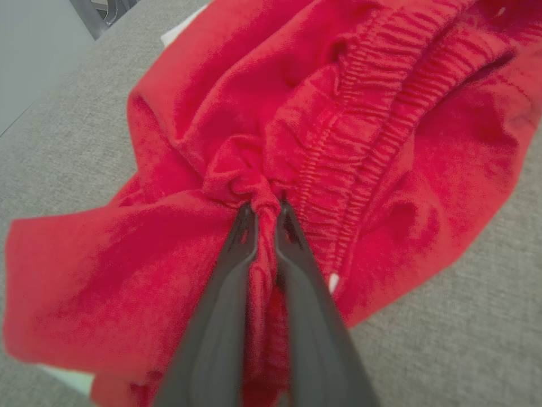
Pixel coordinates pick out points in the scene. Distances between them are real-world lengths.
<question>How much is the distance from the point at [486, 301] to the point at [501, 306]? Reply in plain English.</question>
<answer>The vector from the point at [486, 301] to the point at [501, 306] has a length of 0.5 cm.</answer>
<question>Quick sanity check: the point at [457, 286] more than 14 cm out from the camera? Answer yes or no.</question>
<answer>No.</answer>
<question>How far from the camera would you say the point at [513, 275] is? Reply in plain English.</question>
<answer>From where the picture was taken, the point at [513, 275] is about 9.8 cm away.</answer>
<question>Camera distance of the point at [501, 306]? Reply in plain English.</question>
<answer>The point at [501, 306] sits 9.5 cm from the camera.</answer>
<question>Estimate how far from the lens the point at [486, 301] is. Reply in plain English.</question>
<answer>The scene depth at the point at [486, 301] is 9.6 cm.</answer>
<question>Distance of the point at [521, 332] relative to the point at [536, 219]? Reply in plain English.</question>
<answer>The distance of the point at [536, 219] from the point at [521, 332] is about 4.3 cm.</answer>
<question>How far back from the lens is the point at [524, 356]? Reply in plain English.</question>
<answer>The point at [524, 356] has a depth from the camera of 8.8 cm.</answer>
